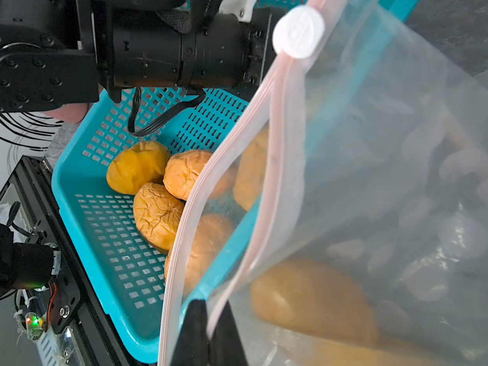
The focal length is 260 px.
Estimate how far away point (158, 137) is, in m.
0.39
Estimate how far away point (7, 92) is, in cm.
14.9
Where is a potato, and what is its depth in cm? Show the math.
Position in the image: (138, 165)
Edges: (107, 182), (169, 152)
Size in the image = √((169 − 107)² + (182 − 152)²) = 69 px
Real size ≈ 8.7 cm
Distance = focal length × real size / size in the image = 260 × 8.7 / 69 = 32.8 cm
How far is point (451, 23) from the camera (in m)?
0.25
